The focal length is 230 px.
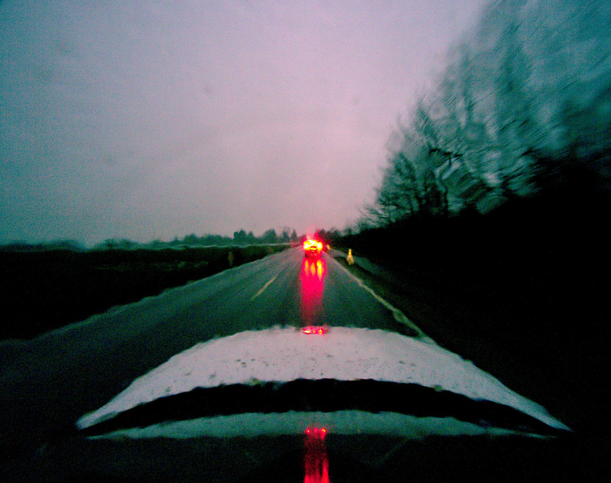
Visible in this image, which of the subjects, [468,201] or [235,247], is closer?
[468,201]

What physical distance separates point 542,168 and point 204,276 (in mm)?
15652

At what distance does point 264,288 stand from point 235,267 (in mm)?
9623

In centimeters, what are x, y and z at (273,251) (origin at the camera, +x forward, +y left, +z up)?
(3537, 567, -166)

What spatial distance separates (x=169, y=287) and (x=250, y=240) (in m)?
25.4

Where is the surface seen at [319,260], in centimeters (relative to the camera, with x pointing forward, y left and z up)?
(2262, -101, -194)

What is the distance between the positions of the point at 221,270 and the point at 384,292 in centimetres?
1082

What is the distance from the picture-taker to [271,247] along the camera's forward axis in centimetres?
3525

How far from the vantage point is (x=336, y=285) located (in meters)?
7.85

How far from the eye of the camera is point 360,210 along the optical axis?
103ft

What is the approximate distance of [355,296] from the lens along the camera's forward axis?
20.5 feet

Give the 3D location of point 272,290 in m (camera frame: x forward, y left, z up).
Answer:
(7.57, 1.23, -1.65)

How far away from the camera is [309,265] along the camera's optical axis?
74.2ft

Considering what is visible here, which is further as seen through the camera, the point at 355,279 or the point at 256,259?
the point at 256,259

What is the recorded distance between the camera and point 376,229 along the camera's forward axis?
29085 mm

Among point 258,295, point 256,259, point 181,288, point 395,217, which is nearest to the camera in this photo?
point 258,295

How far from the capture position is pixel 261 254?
34.0m

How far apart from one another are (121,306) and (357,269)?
10.7 m

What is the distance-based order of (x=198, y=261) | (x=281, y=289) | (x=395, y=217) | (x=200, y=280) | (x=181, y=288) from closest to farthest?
(x=281, y=289) → (x=181, y=288) → (x=200, y=280) → (x=395, y=217) → (x=198, y=261)

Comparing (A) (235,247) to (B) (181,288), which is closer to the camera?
(B) (181,288)

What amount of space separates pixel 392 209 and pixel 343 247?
7475 millimetres

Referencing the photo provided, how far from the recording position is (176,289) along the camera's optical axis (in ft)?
27.5

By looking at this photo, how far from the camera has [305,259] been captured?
888 inches
